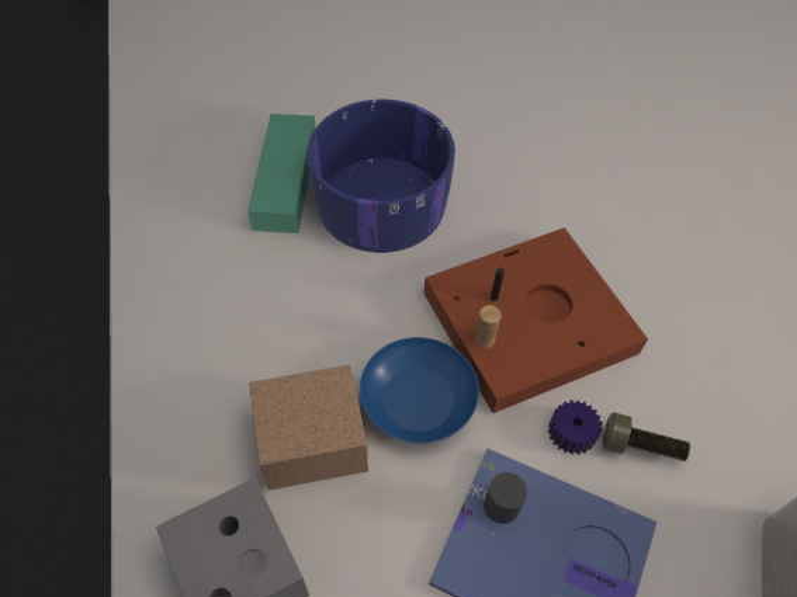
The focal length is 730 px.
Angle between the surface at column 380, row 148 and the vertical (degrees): 5 degrees
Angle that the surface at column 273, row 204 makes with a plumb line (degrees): 88 degrees
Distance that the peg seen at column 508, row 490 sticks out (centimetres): 3 cm
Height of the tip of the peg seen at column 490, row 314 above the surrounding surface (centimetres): 4 cm
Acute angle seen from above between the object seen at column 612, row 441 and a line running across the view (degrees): 16 degrees
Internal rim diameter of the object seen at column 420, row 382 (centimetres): 9 cm
